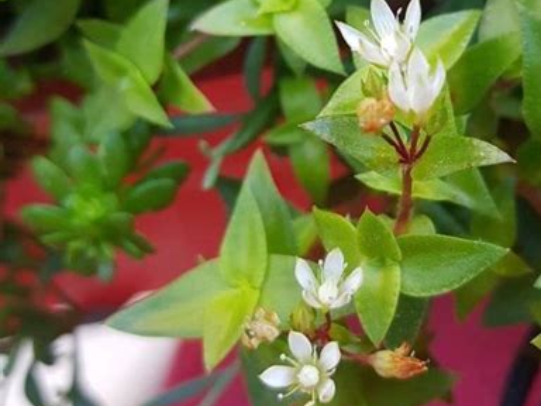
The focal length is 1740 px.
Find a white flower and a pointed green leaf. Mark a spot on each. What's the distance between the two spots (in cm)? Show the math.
White flower: pixel (305, 370), depth ≈ 21.1 cm
Pointed green leaf: pixel (173, 305), depth ≈ 23.3 cm
Gap in the image plane ≈ 1.9 cm
Depth gap = 23.3 − 21.1 = 2.2 cm
Distance = √(gap in the image plane² + depth gap²) = √(1.9² + 2.2²) = 2.9 cm
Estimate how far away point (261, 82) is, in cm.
27.7
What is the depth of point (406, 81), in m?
0.20
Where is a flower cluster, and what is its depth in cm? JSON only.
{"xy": [399, 57], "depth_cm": 20.3}
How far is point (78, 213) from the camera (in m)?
0.26
